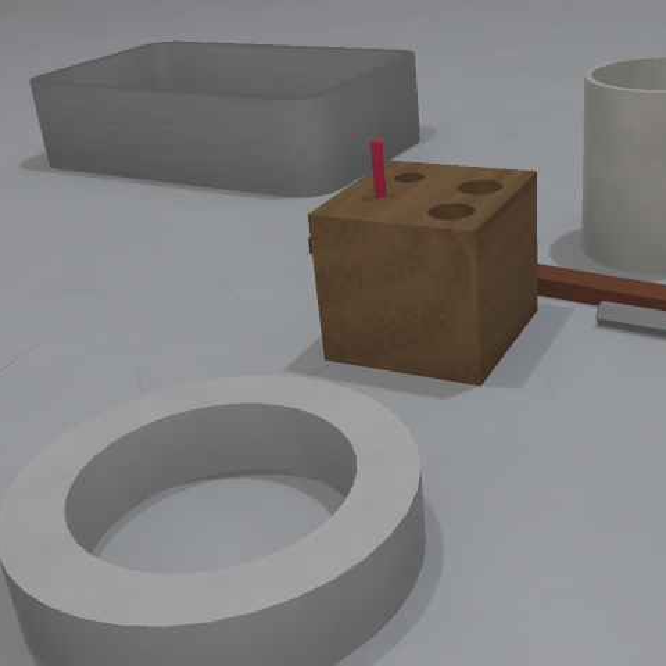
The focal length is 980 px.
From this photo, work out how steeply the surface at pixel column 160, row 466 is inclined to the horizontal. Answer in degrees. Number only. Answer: 90
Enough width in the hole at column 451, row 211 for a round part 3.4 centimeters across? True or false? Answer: false
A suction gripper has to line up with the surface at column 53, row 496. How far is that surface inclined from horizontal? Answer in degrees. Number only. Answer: 0
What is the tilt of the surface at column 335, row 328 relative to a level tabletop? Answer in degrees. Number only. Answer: 90
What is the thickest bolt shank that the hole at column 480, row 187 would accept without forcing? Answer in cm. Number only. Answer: 1.6
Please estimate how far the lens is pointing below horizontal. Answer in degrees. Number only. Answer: 26
